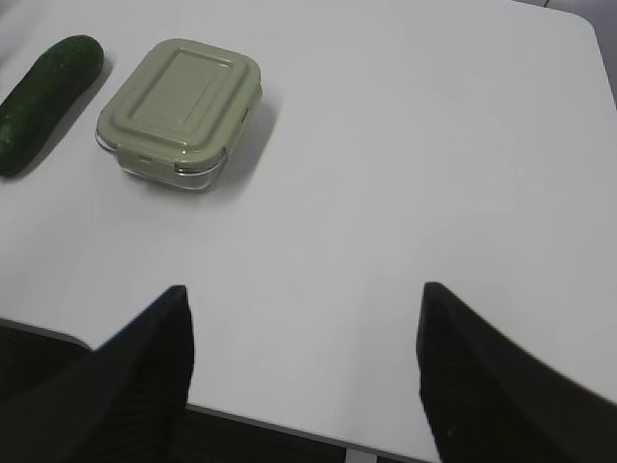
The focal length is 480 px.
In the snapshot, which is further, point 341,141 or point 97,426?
point 341,141

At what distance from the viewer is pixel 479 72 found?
0.559 meters

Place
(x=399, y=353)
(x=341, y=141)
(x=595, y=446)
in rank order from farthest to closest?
(x=341, y=141) → (x=399, y=353) → (x=595, y=446)

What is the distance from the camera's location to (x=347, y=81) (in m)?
0.523

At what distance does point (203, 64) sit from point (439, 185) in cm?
24.1

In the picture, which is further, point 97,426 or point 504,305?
point 504,305

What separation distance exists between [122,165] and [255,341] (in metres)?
0.172

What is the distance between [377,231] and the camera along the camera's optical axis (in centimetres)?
41.6

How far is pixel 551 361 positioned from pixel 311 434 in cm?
18.9

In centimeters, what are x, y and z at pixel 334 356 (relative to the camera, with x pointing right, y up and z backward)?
(1.9, -8.9, -35.1)

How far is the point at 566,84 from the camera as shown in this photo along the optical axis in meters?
0.567

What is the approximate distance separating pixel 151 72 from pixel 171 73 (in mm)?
16

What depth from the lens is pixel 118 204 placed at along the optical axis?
40.1 cm

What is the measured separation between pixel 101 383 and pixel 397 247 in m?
0.350

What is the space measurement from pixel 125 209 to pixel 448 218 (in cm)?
27.9

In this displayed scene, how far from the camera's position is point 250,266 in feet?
1.259

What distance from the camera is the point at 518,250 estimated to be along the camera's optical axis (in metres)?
0.423

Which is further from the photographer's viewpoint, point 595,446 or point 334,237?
point 334,237

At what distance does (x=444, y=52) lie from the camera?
0.573m

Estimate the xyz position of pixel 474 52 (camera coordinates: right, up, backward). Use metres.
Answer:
(0.200, 0.216, -0.581)

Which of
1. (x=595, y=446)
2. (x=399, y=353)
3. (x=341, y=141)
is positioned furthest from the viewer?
(x=341, y=141)

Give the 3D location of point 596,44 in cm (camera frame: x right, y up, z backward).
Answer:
(37.5, 24.3, -62.6)

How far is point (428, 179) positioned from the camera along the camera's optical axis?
0.456 m
